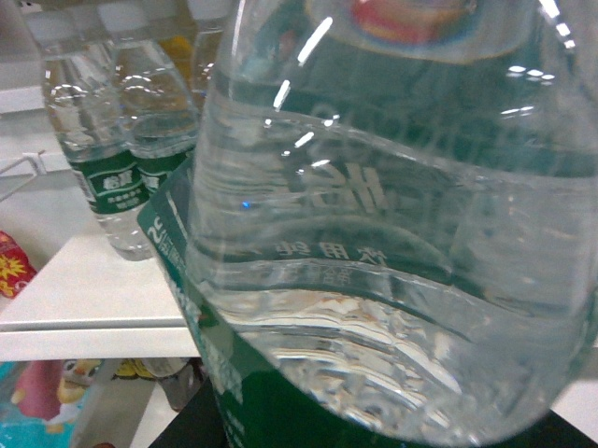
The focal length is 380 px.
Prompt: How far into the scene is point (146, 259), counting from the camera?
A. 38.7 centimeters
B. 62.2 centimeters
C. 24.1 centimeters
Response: A

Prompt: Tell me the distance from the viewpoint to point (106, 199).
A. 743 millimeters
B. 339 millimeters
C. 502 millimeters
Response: B

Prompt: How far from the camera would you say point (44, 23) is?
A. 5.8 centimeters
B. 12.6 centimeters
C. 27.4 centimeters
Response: C

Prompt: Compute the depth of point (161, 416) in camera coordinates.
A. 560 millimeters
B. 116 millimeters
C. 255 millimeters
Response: A

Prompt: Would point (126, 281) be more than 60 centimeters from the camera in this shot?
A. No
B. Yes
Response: A

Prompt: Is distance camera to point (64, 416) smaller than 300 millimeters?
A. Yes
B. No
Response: B

